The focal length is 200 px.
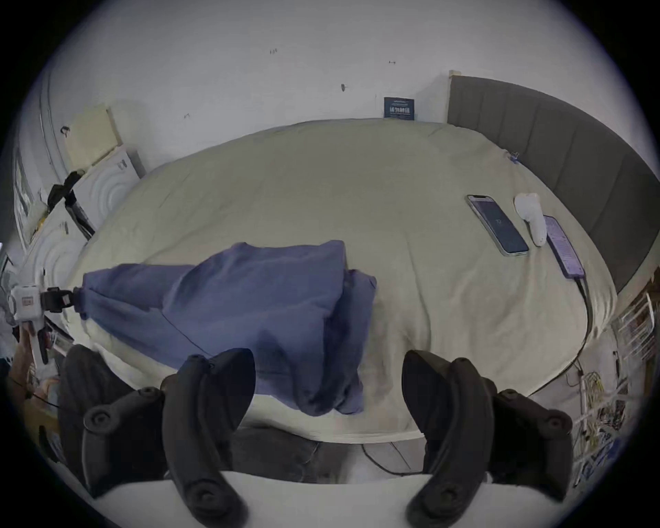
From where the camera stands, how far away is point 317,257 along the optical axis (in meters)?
0.234

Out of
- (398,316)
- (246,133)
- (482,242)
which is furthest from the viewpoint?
(246,133)

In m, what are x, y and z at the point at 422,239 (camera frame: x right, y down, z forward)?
(0.126, -0.035, 0.246)

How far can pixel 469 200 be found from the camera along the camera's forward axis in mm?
290

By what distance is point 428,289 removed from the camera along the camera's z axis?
0.658ft

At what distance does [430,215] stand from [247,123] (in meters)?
1.160

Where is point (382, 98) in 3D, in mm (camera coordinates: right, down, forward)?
(284, -905, 793)

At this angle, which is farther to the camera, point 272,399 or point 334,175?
point 334,175

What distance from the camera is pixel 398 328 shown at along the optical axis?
0.180m

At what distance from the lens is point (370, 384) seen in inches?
6.02

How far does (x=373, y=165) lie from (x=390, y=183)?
85 mm

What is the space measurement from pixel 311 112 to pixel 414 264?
1.076 meters

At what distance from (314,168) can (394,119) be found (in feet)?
2.436

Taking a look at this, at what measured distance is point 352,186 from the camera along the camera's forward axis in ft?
1.108

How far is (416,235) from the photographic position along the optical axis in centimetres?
25.1

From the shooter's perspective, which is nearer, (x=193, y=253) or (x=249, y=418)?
(x=249, y=418)

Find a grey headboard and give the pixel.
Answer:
[571,149]

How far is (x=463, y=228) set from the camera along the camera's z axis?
25.2 centimetres
